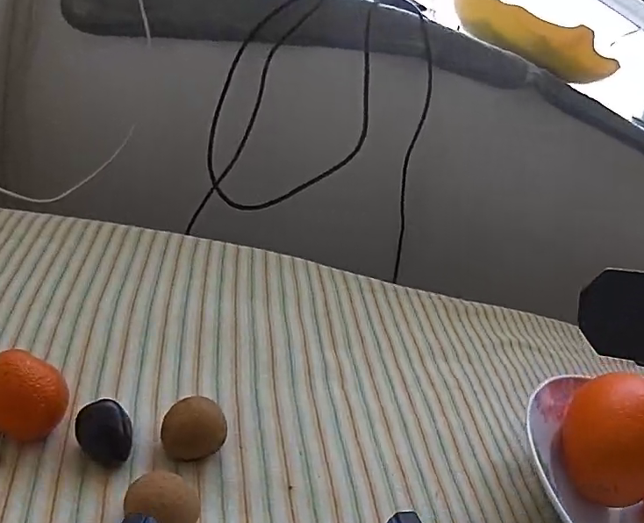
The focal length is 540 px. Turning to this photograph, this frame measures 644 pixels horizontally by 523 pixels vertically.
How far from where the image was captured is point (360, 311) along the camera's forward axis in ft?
1.12

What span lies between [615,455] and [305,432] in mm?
150

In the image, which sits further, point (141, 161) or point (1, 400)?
point (141, 161)

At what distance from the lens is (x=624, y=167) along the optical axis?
0.53 m

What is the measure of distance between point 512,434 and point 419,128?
0.963ft

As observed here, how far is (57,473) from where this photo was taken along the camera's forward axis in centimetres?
17.2

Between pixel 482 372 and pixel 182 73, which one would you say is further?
pixel 182 73

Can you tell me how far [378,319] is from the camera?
1.108 ft

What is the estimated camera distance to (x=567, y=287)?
59.2 cm

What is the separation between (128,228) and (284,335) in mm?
137

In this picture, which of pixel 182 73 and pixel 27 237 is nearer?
pixel 27 237

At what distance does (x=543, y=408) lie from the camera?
26.2 centimetres

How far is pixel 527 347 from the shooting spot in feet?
1.23

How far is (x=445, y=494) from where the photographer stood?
0.23m

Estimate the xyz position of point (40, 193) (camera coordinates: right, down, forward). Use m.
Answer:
(-0.258, -0.075, 0.456)

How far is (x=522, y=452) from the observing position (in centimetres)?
26.9

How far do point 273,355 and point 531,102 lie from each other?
1.244 feet

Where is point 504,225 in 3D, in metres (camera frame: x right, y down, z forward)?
(0.191, -0.043, 0.546)

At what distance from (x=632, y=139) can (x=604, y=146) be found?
0.04m

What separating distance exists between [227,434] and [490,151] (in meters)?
0.40

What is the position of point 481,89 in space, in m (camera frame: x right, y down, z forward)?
(0.149, -0.166, 0.477)

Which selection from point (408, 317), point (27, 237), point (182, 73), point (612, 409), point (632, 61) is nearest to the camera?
point (612, 409)

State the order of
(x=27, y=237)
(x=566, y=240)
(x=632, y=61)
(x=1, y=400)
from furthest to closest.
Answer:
(x=632, y=61), (x=566, y=240), (x=27, y=237), (x=1, y=400)
